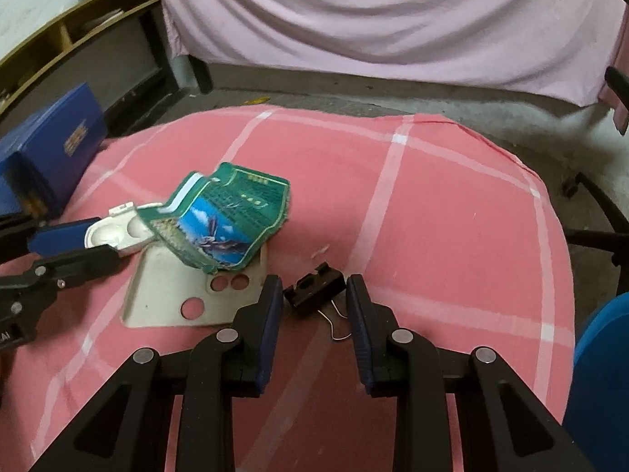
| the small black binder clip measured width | 0.6 inches |
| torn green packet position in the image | <226, 221> |
